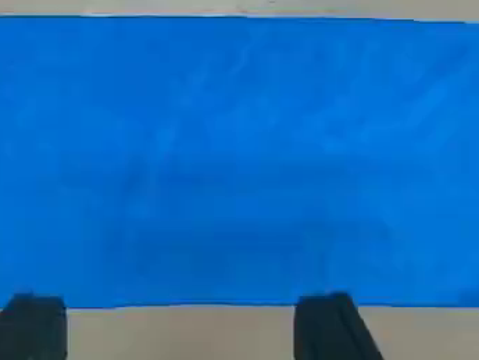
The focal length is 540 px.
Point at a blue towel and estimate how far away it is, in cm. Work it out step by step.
Position in the image: (100, 163)
Opposite edges: (215, 16), (216, 301)
Apparent span = √((216 - 215)² + (301 - 16)²) = 285 px
Actual span ≈ 33.7 cm
Depth = focal length · actual span / apparent span = 540 · 33.7 / 285 = 63.9 cm
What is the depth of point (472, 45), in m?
0.622
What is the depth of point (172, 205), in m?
0.631
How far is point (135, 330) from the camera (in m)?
0.655
